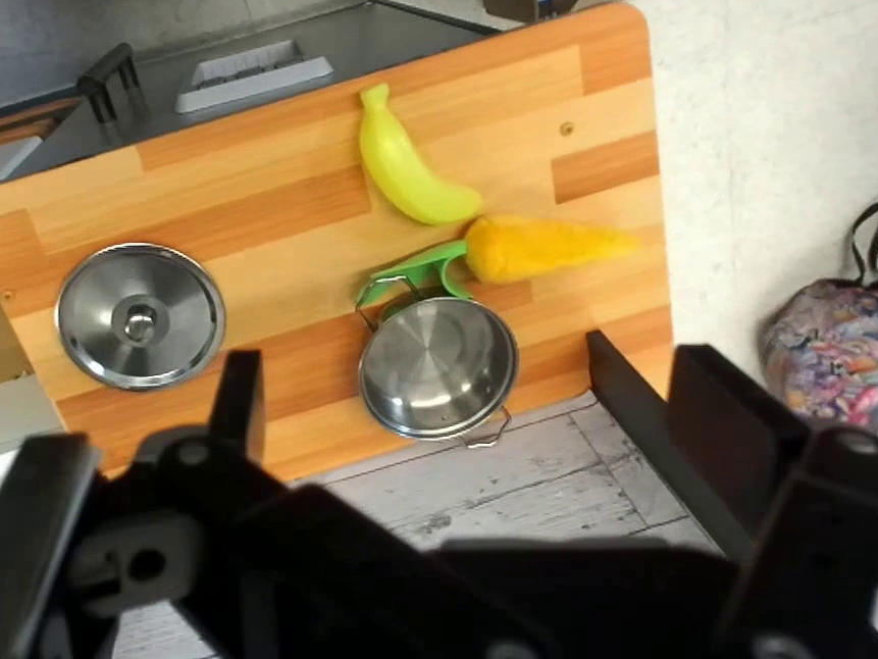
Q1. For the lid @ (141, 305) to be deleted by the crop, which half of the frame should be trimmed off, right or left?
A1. Left.

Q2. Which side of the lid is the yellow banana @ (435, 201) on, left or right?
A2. Right.

